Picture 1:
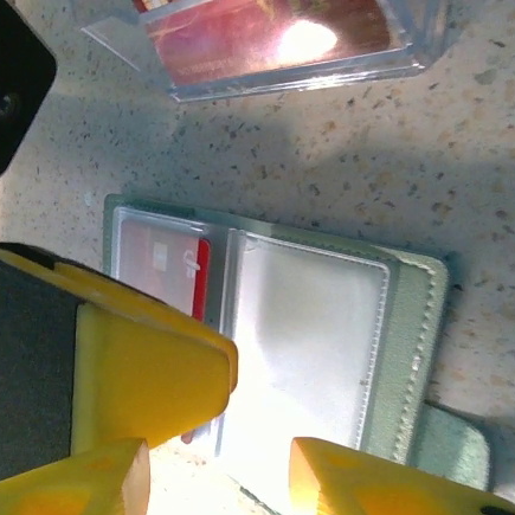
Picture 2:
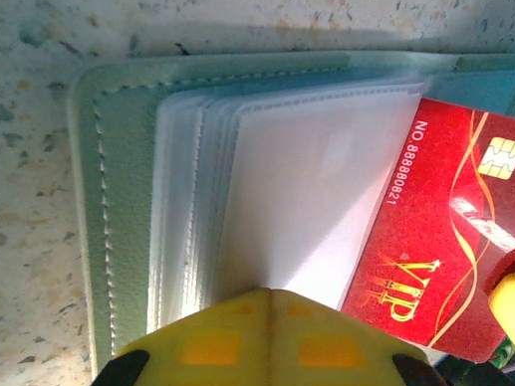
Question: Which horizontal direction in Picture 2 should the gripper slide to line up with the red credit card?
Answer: right

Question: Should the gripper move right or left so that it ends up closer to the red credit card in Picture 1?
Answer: left

